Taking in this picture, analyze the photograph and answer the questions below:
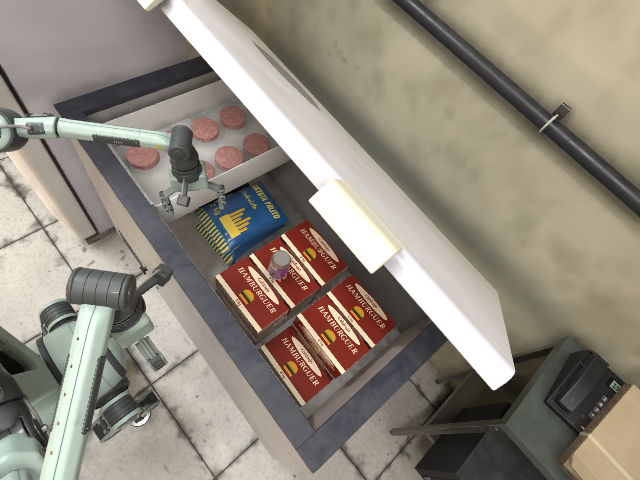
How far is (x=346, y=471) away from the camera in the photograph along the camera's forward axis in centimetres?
172.2

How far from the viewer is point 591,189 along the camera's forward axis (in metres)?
0.97

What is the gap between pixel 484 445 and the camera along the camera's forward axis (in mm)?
1246

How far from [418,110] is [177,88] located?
832mm

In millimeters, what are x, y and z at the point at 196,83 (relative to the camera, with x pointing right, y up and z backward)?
(-446, 565, -1428)

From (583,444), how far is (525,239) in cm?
56.3

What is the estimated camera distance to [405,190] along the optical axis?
1474mm

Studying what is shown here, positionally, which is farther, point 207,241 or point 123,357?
point 207,241

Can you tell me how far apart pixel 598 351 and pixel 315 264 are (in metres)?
0.93

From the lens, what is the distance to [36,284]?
1792 mm

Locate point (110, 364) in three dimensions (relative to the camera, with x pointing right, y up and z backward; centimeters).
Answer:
(-60.9, -36.2, -114.9)

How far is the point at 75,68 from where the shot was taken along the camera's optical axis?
3.956ft

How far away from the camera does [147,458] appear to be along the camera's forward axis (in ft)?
5.21

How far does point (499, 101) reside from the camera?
3.369 ft

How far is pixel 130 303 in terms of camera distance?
19.66 inches

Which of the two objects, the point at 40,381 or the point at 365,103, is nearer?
the point at 40,381

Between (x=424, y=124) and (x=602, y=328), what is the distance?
2.633ft

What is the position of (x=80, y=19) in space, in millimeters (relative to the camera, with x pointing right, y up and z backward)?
(-672, 618, -1108)

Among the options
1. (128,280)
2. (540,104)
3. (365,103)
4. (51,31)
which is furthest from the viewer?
(365,103)

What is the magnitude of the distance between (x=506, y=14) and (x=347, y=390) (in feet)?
3.60

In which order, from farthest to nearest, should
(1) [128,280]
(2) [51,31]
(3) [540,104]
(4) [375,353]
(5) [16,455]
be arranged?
(4) [375,353]
(2) [51,31]
(3) [540,104]
(5) [16,455]
(1) [128,280]

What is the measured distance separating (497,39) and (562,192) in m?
0.42

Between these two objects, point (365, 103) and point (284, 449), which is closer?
point (284, 449)
